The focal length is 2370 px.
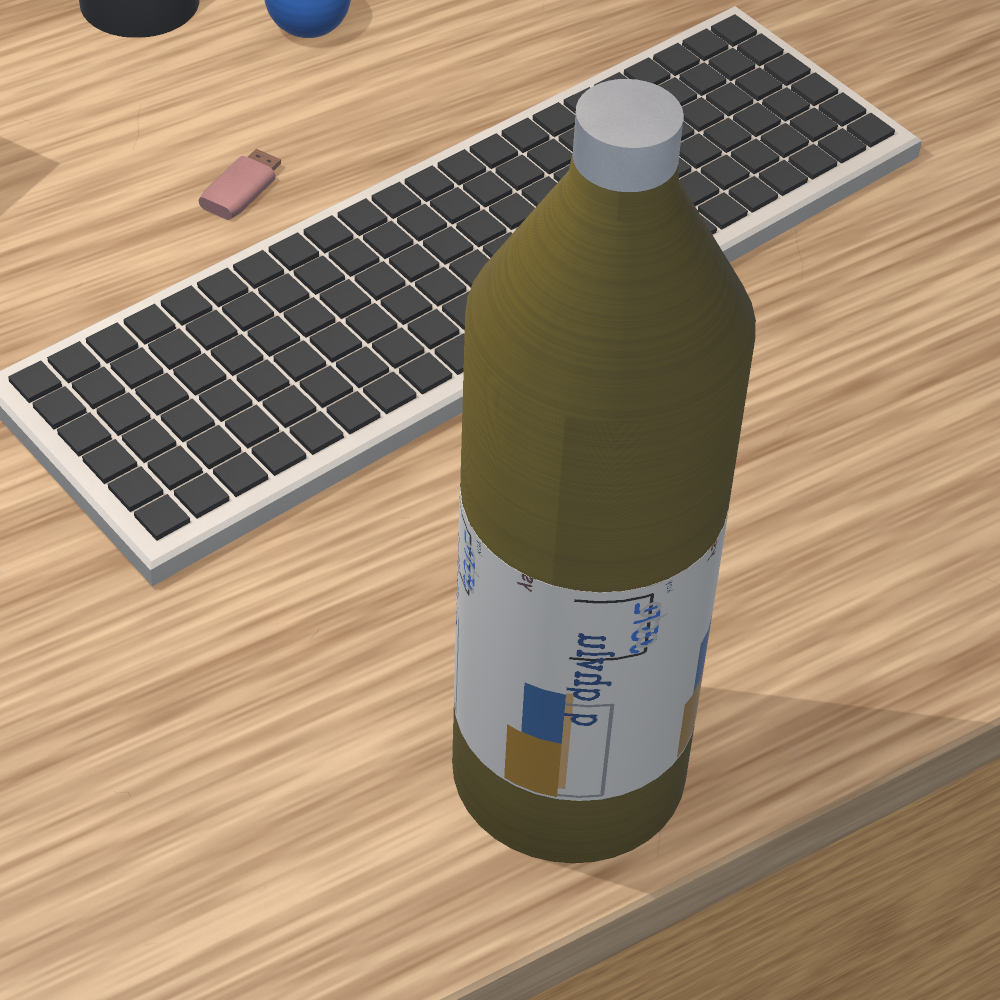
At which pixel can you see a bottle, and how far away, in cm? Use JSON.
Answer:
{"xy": [594, 491], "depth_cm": 71.1}

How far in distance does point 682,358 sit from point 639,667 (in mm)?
134

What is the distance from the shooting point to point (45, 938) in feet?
2.74

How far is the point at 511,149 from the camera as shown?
3.609ft

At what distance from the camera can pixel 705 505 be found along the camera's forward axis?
73.6 cm

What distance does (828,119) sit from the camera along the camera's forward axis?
1.12 m

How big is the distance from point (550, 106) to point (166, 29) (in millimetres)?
202

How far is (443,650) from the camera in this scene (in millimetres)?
925

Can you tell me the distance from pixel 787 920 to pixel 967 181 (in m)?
0.80

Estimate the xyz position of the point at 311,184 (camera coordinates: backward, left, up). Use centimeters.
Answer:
(-110.5, 8.8, 14.7)

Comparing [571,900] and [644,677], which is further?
[571,900]

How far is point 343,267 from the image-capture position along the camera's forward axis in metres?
1.04

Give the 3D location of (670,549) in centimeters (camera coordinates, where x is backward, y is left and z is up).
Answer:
(-74.0, -5.3, -1.5)

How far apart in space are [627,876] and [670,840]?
0.075 ft

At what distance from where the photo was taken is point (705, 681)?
0.92 m

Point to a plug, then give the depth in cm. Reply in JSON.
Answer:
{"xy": [239, 184], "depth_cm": 109.1}

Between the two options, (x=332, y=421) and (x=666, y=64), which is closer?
(x=332, y=421)

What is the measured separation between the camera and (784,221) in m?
1.08

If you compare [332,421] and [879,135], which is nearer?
[332,421]
